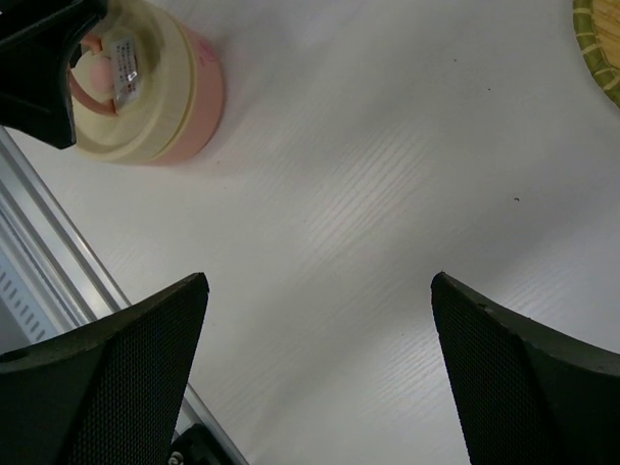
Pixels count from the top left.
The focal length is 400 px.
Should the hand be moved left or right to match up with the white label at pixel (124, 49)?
left
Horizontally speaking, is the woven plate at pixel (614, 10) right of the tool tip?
yes
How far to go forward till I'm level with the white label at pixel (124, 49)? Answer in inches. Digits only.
7
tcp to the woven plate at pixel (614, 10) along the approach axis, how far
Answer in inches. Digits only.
6
